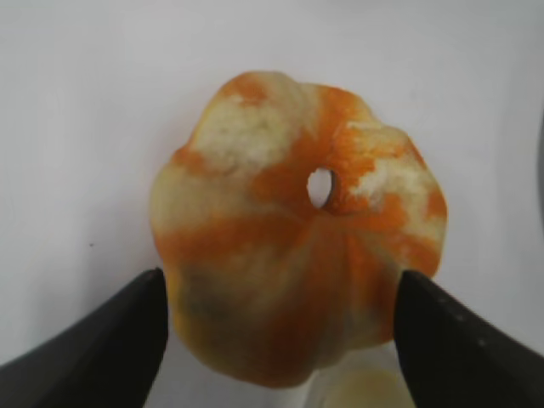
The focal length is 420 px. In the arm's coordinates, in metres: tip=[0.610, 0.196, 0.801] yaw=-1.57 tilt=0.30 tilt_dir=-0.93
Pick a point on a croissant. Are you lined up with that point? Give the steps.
Croissant: at (297, 229)
Where the gripper would land: (282, 305)
Gap right in the picture ≈ 0.003 m
Gap up in the picture ≈ 0.024 m
Picture right, in the arm's axes = (cos(yaw), sin(yaw)) = (cos(-1.57), sin(-1.57)) = (0.001, -1.000)
Picture up, in the arm's axes = (-sin(yaw), cos(yaw)) = (1.000, 0.001)
Move = gap right × picture right + gap up × picture up = 0.003 × (0.001, -1.000) + 0.024 × (1.000, 0.001) = (0.024, -0.003) m
Goal = tip + move = (0.610, 0.196) + (0.024, -0.003) = (0.634, 0.193) m
Length of the move = √(0.024² + (-0.003)²) = 0.024 m
Lined up (within 0.02 m)? 0.024 ≥ 0.02, so no
